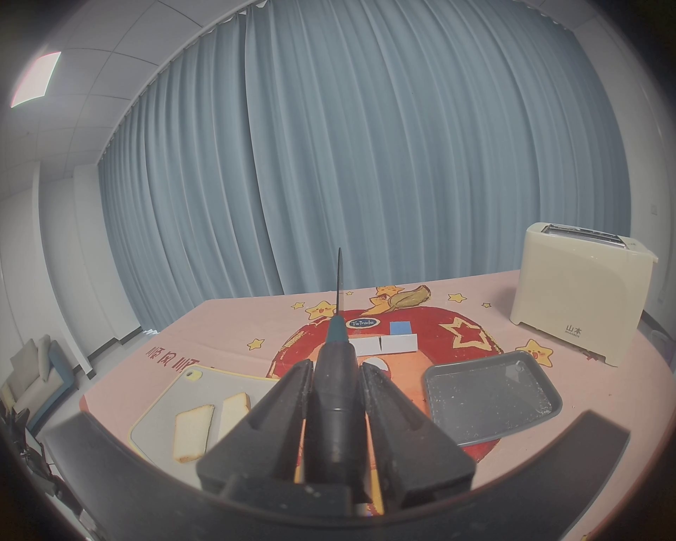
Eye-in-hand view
the spot at (173, 287) depth (mm) ... 1403
the spot at (432, 240) distance from the spot at (192, 214) (mm) ... 1583
distance from camera to the spot at (433, 416) (mm) ... 142
Distance (the spot at (226, 417), the spot at (173, 287)) (mm) ... 1903
est. distance the spot at (298, 380) to the spot at (433, 416) (mm) ... 171
